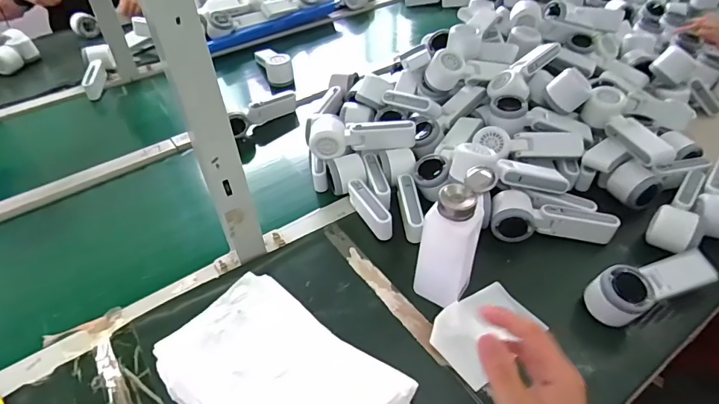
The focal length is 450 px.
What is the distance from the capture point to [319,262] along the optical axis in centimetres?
61.4

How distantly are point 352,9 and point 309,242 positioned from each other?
2.963 ft

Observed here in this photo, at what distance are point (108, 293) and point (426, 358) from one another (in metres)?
0.444

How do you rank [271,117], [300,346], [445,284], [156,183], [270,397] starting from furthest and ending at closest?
1. [271,117]
2. [156,183]
3. [445,284]
4. [300,346]
5. [270,397]

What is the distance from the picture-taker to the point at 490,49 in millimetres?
807

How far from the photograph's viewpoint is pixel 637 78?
0.825m

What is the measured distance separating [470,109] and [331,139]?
24.6 cm

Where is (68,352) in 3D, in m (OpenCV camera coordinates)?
(-0.347, 0.179, 0.532)

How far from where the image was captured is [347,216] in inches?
26.71

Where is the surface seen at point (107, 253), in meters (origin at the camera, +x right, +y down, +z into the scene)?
(-0.372, 0.076, 0.659)

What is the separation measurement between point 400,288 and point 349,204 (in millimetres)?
172

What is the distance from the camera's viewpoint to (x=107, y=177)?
0.770 m

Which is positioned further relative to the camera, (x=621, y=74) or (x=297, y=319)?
(x=621, y=74)

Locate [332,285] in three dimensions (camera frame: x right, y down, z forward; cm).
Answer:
(-3.6, 11.0, 58.7)

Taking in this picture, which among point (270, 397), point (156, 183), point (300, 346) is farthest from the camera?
point (156, 183)

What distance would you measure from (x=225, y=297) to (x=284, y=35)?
893 mm

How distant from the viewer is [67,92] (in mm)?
985

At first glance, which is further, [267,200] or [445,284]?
[267,200]

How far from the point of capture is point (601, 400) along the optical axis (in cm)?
48.6

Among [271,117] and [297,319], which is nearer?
[297,319]

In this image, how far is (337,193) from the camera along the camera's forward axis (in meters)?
0.696

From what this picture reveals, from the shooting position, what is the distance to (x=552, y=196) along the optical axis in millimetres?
640

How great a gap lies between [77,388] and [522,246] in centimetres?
58.3
